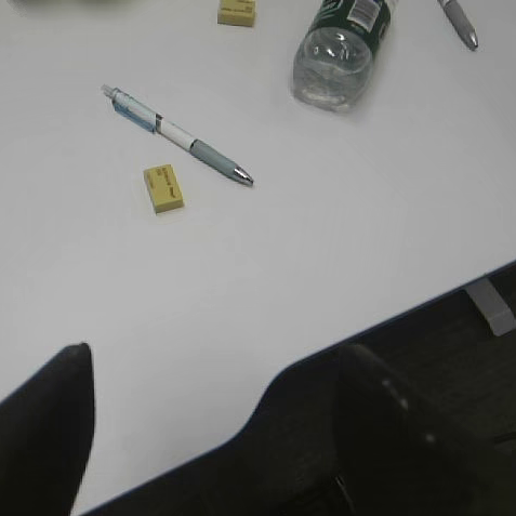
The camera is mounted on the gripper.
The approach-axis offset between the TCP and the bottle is 31.8 cm.
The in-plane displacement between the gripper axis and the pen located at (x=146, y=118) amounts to 4.6 cm left and 1.3 cm up.
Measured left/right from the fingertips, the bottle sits 9.6 cm right.
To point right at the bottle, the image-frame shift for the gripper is up.
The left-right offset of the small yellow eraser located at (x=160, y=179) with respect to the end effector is 3.3 cm left.
